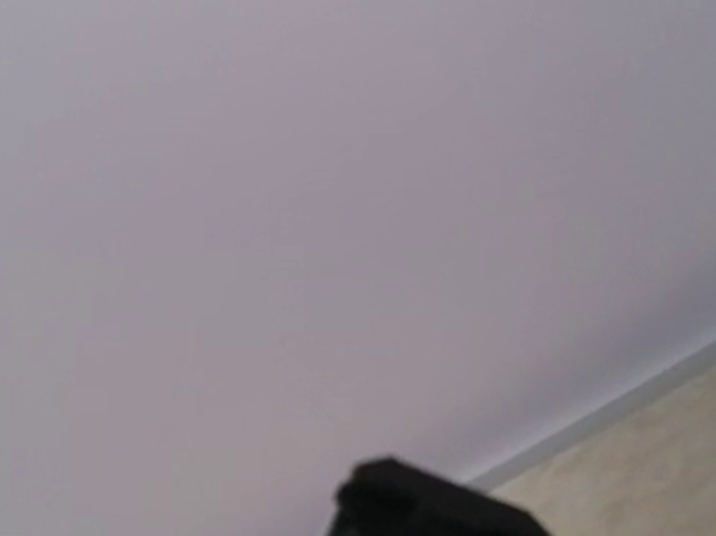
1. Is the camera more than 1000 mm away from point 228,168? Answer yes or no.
no
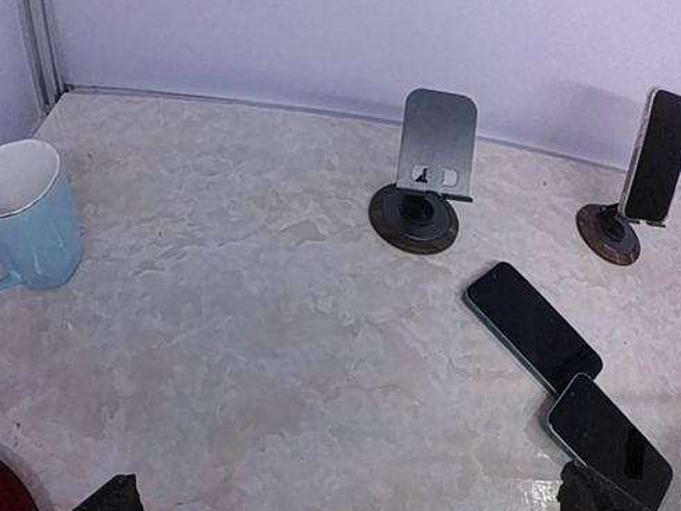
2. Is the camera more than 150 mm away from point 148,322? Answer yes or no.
yes
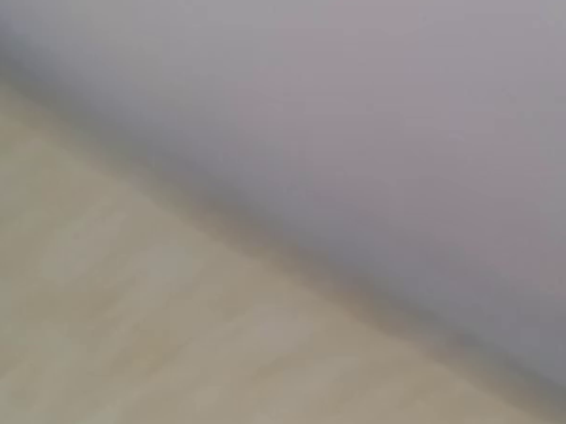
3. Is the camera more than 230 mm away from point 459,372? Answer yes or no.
yes
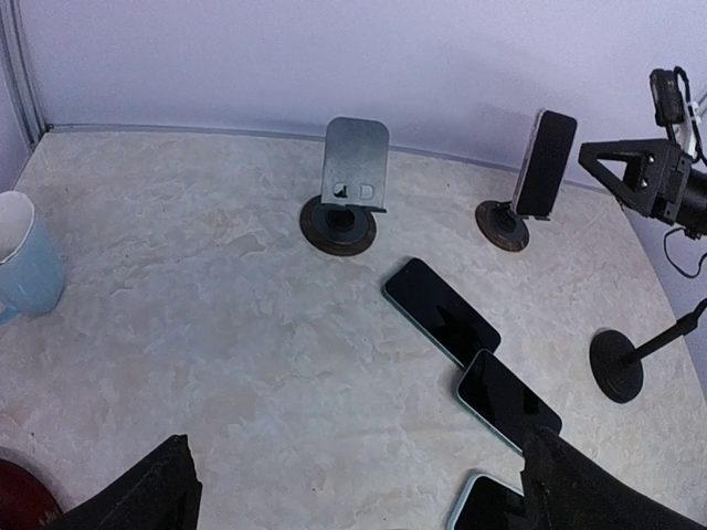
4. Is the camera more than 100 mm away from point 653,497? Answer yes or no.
yes
